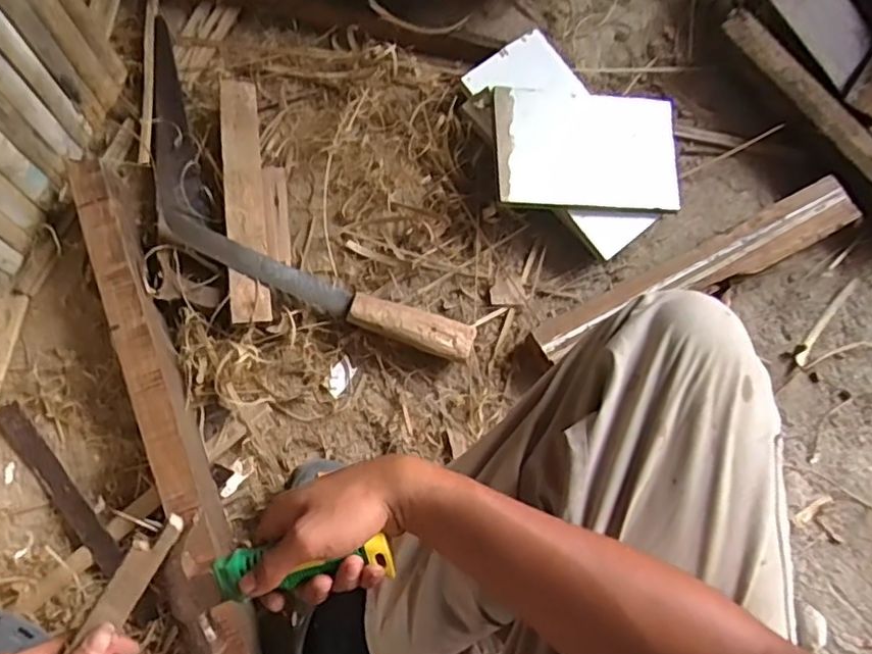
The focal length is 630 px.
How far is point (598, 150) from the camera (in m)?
0.764
